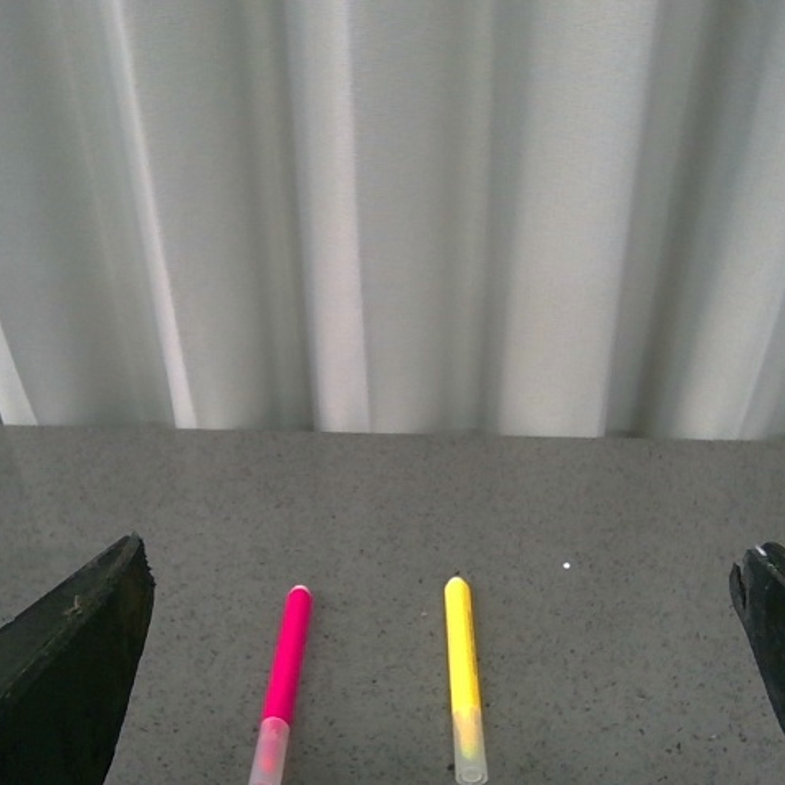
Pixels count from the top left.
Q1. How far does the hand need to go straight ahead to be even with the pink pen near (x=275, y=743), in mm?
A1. roughly 153 millimeters

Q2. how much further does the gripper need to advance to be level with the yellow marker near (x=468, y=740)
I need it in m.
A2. roughly 0.155 meters

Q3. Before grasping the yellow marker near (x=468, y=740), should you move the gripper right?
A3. yes

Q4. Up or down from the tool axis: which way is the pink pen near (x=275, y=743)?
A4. down

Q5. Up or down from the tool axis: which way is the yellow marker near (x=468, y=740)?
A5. down

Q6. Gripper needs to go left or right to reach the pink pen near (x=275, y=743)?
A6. left

